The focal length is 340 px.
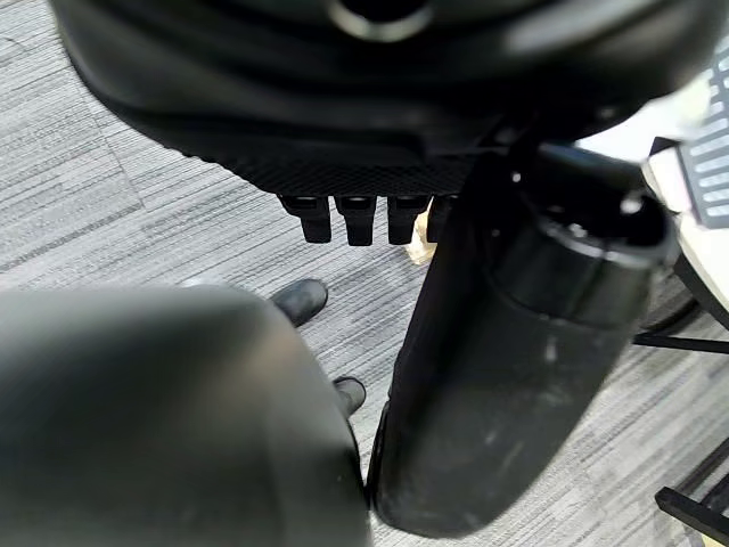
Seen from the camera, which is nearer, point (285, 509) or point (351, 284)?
point (285, 509)

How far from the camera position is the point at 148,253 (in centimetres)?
54.7

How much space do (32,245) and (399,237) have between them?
2.093 feet

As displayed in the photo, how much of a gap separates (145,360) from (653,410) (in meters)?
0.947

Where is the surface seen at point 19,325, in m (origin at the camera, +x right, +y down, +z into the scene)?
(-0.114, 0.012, 0.108)

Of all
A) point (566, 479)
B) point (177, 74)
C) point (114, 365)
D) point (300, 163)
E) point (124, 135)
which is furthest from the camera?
point (566, 479)

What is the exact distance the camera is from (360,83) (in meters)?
0.046

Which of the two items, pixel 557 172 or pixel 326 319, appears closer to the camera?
pixel 557 172

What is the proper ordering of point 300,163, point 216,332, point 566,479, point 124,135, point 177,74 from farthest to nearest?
point 566,479 → point 124,135 → point 216,332 → point 300,163 → point 177,74

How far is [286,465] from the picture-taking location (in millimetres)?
93

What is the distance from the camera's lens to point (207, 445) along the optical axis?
84 millimetres

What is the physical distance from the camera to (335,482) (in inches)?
3.86

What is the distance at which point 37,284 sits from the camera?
0.513m

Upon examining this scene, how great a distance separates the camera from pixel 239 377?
109 millimetres

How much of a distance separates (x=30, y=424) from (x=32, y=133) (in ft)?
2.260

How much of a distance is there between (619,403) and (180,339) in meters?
0.860

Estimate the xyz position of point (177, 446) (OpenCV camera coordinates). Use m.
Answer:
(-0.050, 0.039, 0.084)

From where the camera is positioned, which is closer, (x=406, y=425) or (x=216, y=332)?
(x=406, y=425)

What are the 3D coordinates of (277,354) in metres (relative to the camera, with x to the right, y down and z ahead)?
(-0.042, 0.028, 0.139)

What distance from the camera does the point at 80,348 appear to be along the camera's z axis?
0.098m

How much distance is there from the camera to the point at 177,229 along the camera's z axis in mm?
558

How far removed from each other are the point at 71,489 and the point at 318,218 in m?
0.106

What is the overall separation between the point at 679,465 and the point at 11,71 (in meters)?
1.436
